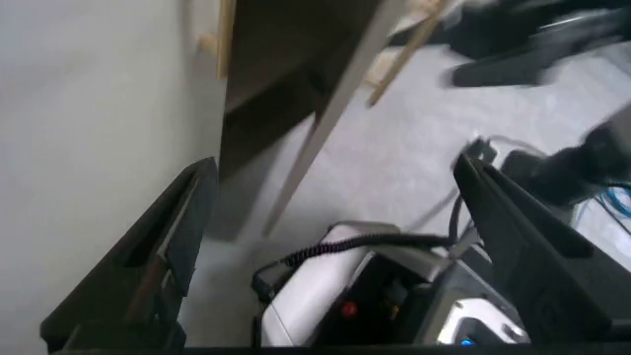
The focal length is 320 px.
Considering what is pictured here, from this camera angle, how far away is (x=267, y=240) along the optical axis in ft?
2.716

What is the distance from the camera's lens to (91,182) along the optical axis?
317 millimetres

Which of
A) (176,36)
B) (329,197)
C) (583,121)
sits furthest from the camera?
(583,121)

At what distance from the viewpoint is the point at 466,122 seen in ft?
4.002

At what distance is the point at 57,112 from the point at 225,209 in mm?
601

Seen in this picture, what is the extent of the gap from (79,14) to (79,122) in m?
0.092

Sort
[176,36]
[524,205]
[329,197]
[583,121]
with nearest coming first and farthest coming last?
[524,205]
[176,36]
[329,197]
[583,121]

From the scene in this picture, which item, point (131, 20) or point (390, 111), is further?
point (390, 111)

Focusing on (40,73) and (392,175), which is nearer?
(40,73)

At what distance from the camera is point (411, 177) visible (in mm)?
1046

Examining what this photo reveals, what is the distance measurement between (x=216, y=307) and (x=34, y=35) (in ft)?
2.146

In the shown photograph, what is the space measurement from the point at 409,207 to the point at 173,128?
80.3 cm

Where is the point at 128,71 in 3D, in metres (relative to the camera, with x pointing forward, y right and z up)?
(0.255, -0.150, 0.088)

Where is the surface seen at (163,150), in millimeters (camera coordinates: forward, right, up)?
(381, -181, 36)

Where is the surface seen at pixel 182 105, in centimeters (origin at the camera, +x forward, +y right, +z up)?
(34.8, -14.4, 8.2)

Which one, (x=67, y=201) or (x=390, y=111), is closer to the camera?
(x=67, y=201)

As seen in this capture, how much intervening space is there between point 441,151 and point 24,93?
1.118 metres

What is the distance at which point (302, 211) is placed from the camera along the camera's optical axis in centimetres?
89.0

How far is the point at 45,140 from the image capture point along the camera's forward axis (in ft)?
0.782

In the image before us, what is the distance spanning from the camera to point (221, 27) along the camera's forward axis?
293 mm

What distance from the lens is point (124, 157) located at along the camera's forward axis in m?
0.330

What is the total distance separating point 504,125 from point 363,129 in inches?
25.98

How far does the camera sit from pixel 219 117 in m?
0.437
